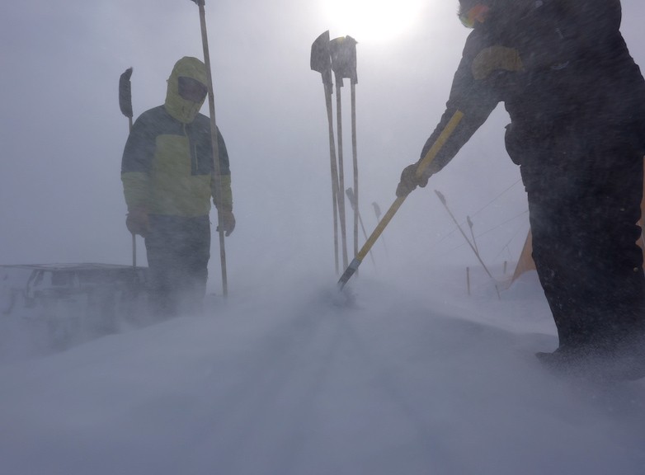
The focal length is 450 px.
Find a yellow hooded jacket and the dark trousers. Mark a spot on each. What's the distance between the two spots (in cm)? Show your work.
Yellow hooded jacket: at (174, 156), depth ≈ 280.5 cm
Dark trousers: at (177, 263), depth ≈ 281.6 cm
Offset across the image ≈ 67.5 cm
Depth offset = 281.6 - 280.5 = 1.1 cm
Straight-line distance = √(offset across the image² + depth offset²) = √(67.5² + 1.1²) = 67.5 cm
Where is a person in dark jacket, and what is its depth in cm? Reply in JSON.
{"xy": [176, 188], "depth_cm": 279.9}
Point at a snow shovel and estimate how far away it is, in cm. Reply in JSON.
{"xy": [325, 70], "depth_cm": 368.8}
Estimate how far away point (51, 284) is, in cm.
239.9
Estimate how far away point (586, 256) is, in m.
1.53
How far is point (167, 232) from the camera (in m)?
2.78
